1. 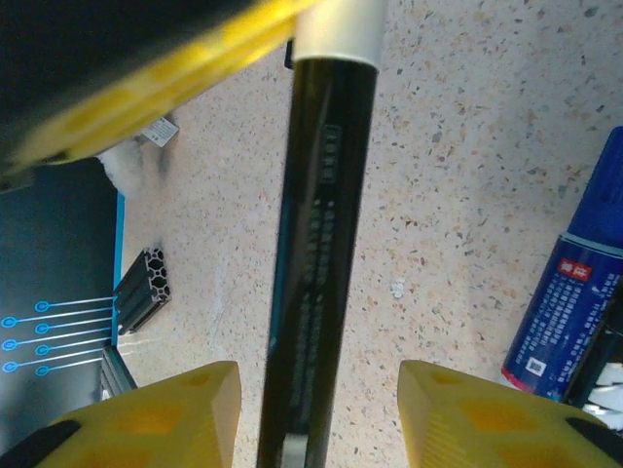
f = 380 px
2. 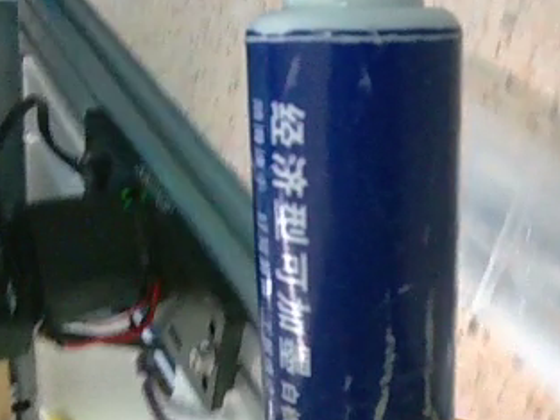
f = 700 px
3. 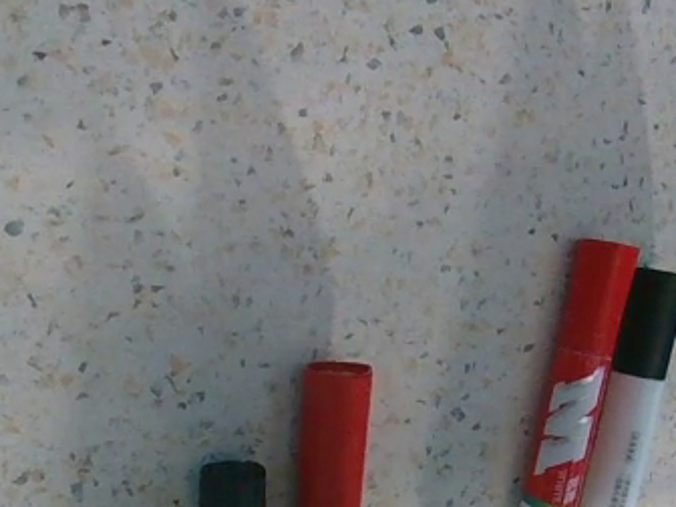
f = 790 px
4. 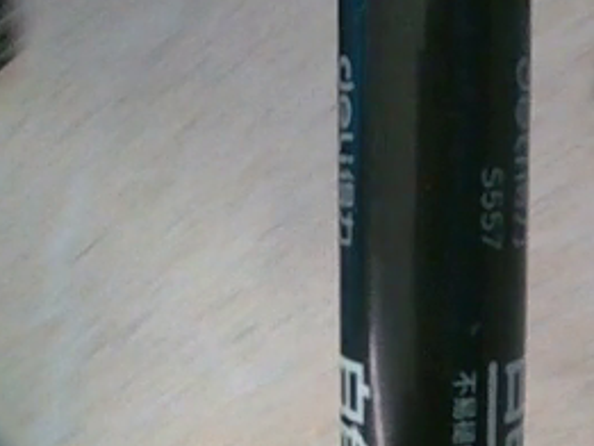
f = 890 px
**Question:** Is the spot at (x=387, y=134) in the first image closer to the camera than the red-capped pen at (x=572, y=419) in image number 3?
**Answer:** yep

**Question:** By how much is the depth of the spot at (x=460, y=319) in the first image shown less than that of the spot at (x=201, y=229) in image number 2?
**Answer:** 17.3 cm

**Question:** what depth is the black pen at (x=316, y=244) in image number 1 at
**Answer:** ~6.0 cm

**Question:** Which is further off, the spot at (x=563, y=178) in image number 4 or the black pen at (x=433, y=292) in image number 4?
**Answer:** the spot at (x=563, y=178) in image number 4

